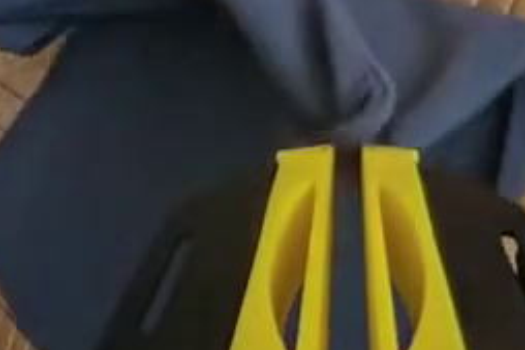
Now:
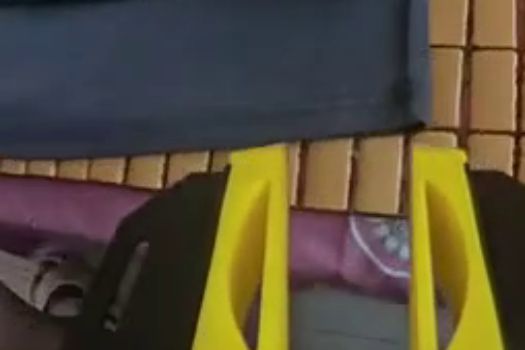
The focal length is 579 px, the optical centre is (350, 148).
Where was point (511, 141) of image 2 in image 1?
out of view
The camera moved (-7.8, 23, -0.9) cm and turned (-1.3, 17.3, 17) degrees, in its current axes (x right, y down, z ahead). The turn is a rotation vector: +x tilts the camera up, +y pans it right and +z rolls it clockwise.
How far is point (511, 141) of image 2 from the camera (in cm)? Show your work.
Same point in image 1: out of view, so can't triangulate
Depth by eye ~ 23.1 cm
